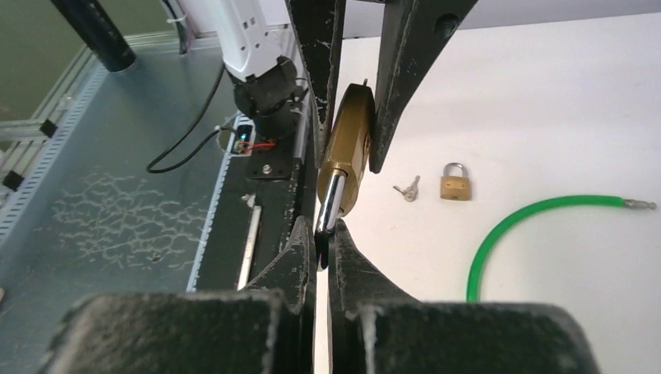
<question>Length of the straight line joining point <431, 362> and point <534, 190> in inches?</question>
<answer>20.1</answer>
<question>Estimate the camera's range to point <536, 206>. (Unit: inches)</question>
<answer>17.7</answer>
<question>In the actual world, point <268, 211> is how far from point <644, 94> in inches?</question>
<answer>23.1</answer>
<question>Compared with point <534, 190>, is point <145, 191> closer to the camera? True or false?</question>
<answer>false</answer>
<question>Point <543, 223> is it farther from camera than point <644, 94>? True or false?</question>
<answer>false</answer>
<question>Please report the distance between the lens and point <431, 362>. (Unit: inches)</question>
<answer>1.2</answer>
